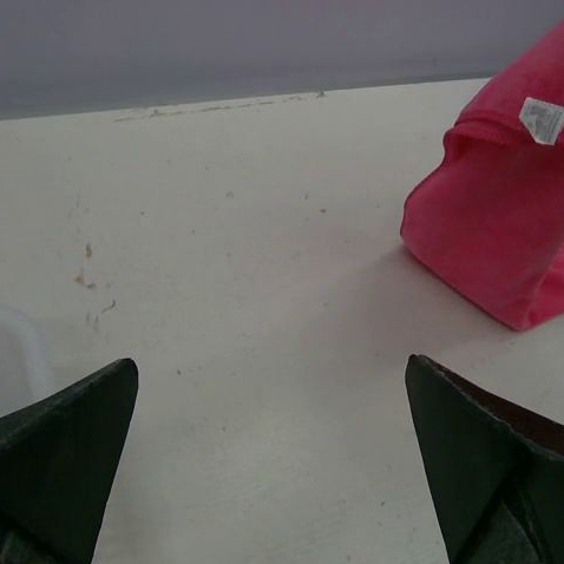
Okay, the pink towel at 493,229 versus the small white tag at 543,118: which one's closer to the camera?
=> Should be the small white tag.
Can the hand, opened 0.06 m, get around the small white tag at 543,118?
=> Yes.
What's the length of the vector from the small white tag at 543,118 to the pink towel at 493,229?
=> Roughly 12 cm in a straight line.
